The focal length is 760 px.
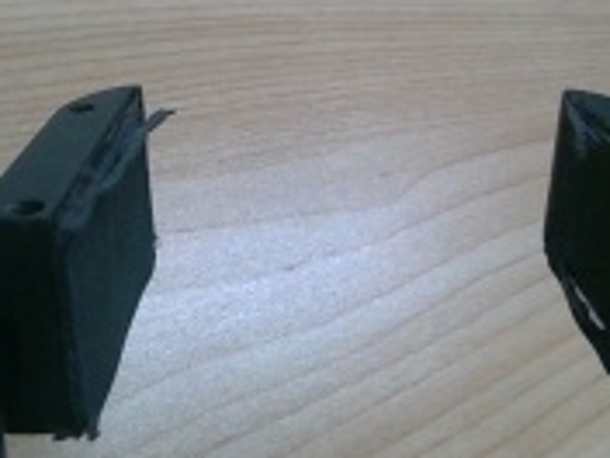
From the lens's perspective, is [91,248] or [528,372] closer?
[91,248]

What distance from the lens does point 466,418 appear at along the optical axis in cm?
16.7

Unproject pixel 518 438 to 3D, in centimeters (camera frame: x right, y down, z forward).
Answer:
(4.7, 4.6, 16.9)

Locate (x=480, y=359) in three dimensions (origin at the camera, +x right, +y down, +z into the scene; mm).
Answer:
(40, 29, 175)

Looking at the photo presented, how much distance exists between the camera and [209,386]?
0.481 ft

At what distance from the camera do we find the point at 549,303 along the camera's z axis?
19.2 cm

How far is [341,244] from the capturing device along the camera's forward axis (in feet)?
0.570

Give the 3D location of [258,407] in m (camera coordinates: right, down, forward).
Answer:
(-0.009, 0.034, 0.149)

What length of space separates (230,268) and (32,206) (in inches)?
3.30

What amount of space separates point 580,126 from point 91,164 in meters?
0.063

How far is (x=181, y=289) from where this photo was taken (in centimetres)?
15.3

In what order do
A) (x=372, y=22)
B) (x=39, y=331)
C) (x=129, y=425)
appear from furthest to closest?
(x=372, y=22)
(x=129, y=425)
(x=39, y=331)

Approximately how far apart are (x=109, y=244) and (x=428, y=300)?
10.2cm

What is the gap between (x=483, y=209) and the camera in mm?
197

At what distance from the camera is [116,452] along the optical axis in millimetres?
135

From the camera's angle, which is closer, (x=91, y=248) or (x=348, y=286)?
(x=91, y=248)

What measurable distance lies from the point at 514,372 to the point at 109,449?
9.3 centimetres

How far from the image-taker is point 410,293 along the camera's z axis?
0.176 meters

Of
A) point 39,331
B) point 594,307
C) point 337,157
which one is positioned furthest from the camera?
point 337,157

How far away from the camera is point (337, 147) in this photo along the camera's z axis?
18.7 centimetres

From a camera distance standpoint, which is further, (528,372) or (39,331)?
(528,372)
